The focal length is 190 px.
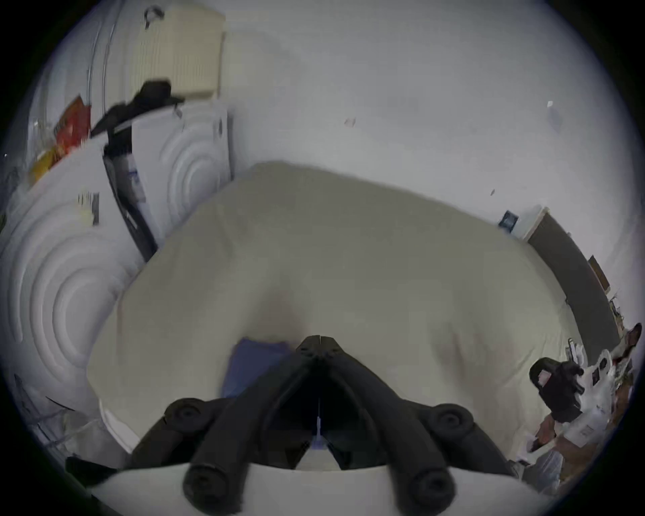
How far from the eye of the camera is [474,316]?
0.39 m

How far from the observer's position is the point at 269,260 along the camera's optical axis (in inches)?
16.81

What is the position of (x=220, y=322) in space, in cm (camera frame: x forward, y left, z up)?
(30.1, 18.6, -11.6)

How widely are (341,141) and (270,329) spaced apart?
89.3 centimetres

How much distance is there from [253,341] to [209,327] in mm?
86

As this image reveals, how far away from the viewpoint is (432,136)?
726 mm

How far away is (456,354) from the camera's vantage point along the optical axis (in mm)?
314

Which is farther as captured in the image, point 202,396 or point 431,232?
point 431,232

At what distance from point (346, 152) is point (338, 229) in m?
0.55

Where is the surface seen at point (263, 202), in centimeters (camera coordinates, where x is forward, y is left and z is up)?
(59.9, 19.7, 18.7)

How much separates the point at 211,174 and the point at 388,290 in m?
0.84

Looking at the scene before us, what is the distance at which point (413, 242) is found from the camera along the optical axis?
0.57m

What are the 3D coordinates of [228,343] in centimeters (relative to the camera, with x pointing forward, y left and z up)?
(27.9, 16.0, -14.4)

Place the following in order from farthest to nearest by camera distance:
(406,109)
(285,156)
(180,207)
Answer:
(285,156), (406,109), (180,207)

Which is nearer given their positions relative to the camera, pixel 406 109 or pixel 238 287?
pixel 238 287

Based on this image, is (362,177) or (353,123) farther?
(362,177)

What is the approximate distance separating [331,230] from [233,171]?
0.84 meters

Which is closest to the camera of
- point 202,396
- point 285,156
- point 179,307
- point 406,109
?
point 202,396

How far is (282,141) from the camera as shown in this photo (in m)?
0.85

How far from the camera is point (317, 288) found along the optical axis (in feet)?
1.29

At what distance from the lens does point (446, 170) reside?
32.55 inches

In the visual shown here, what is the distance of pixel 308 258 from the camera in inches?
17.70

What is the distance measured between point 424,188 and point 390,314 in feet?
2.85
